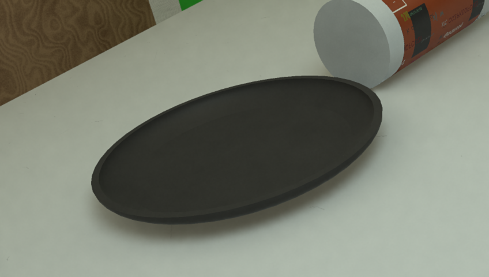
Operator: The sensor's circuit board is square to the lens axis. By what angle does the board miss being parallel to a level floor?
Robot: ~67 deg
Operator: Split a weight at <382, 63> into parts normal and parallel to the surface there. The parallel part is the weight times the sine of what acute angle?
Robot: ~90 deg
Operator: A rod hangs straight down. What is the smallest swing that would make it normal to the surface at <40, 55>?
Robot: ~90 deg
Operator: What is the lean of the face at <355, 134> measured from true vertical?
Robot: ~66 deg
